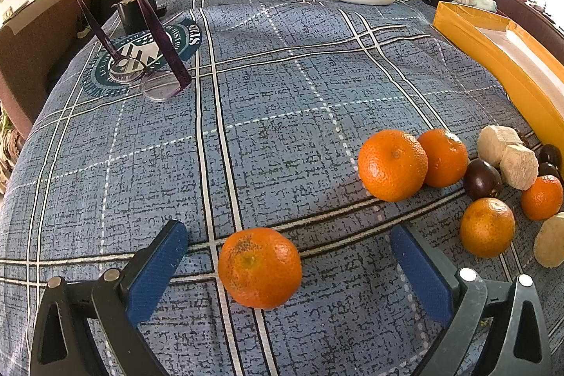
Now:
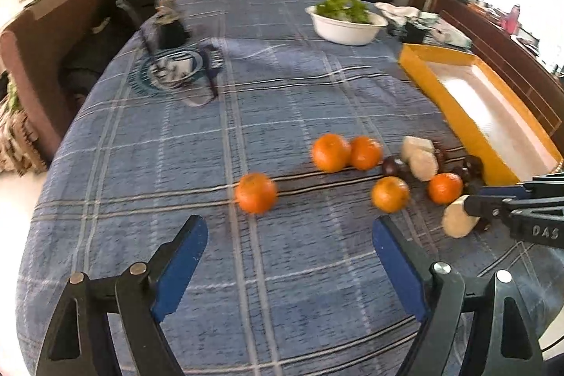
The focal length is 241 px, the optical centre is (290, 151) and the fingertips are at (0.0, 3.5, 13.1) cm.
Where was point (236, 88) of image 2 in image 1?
[219, 67]
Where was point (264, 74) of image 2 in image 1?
[260, 44]
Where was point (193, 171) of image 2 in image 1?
[150, 216]
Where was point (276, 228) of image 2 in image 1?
[302, 321]
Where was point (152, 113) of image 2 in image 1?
[103, 120]
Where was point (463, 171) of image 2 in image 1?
[551, 169]
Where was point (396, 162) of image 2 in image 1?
[489, 170]
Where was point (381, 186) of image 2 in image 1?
[480, 219]
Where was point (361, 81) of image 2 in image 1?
[400, 46]
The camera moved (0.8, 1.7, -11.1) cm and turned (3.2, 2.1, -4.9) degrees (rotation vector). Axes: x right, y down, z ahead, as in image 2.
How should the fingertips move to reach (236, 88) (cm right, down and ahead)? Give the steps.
In image 1: (219, 67)
Lens distortion: too large to triangulate
Estimated depth ≈ 30.7 cm
Right of the camera ≈ -7.1 cm
Down from the camera ≈ -8.4 cm
Offset = (right, down, depth) − fingertips = (-7.1, -8.4, 30.7) − (0.0, 3.5, 13.1) = (-7.1, -11.9, 17.6) cm
Between the fingers? no
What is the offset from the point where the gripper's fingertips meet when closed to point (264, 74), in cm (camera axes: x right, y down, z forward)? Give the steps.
In image 1: (260, 44)
Lens distortion: too large to triangulate
Estimated depth ≈ 33.3 cm
Right of the camera ≈ -3.6 cm
Down from the camera ≈ -11.2 cm
Offset = (right, down, depth) − fingertips = (-3.6, -11.2, 33.3) − (0.0, 3.5, 13.1) = (-3.6, -14.7, 20.2) cm
Between the fingers? no
